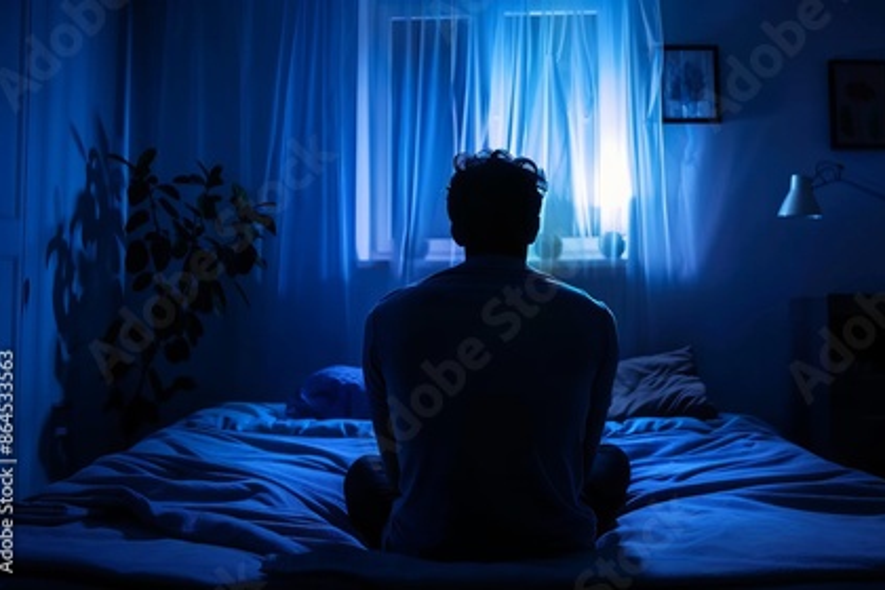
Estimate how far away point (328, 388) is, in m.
2.846
